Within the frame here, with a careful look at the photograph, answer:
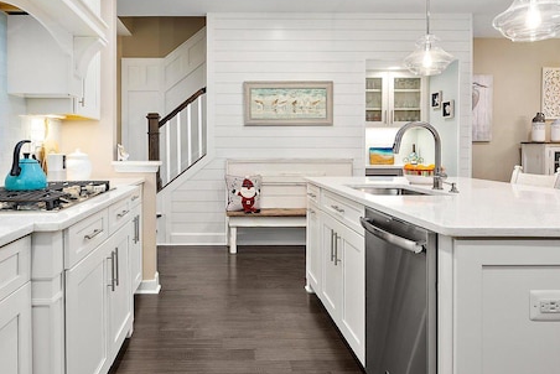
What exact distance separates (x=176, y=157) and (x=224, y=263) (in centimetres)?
219

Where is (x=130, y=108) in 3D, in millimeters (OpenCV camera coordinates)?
(-2291, -1206, 6585)

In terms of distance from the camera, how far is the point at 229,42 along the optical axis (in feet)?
18.4

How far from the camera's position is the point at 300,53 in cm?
574

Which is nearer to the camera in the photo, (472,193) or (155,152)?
(472,193)

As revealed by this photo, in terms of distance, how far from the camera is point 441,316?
57.6 inches

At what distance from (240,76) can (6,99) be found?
3510 millimetres

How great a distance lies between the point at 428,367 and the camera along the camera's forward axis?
5.00 ft

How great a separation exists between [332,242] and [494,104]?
18.7 ft

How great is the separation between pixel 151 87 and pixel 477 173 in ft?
17.5

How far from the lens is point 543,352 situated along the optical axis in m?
1.45

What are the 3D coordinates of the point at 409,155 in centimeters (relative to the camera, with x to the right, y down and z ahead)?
(198, -50, 711)

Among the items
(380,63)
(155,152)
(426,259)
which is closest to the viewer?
(426,259)

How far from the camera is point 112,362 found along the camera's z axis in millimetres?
2213

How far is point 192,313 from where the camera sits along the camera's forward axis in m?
3.17

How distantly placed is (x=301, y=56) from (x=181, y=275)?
3209 mm

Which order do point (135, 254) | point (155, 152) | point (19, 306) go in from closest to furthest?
point (19, 306) < point (135, 254) < point (155, 152)

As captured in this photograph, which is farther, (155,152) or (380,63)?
(380,63)

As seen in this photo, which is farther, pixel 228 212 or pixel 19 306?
pixel 228 212

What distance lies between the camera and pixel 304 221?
5335 mm

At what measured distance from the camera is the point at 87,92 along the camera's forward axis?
318cm

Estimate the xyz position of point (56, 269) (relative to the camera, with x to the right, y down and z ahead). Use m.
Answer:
(-0.75, 0.28, 1.43)

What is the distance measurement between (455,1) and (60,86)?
15.8 feet
